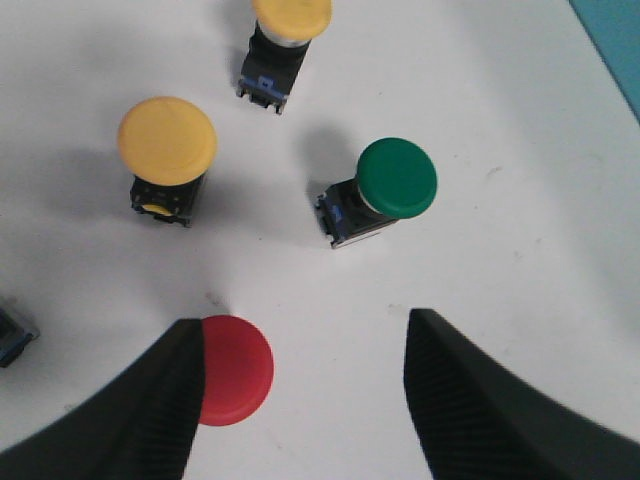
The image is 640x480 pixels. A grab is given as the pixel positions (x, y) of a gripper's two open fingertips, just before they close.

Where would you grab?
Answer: [[99, 171], [238, 156]]

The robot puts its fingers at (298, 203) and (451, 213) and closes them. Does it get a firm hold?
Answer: Yes

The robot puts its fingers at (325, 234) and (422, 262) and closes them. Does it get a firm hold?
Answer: No

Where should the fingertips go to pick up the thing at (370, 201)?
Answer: [[337, 150], [417, 240]]

